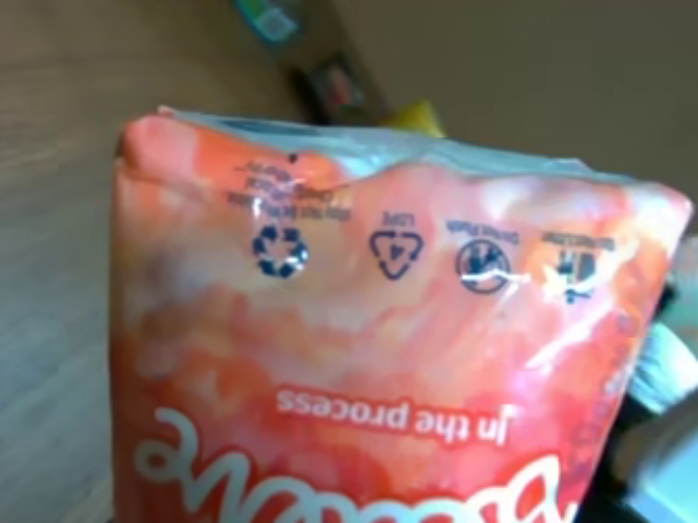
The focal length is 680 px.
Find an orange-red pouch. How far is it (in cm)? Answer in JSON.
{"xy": [386, 384], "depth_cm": 6.5}
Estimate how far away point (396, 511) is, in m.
0.067
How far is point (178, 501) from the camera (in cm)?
6.8
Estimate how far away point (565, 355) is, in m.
0.067
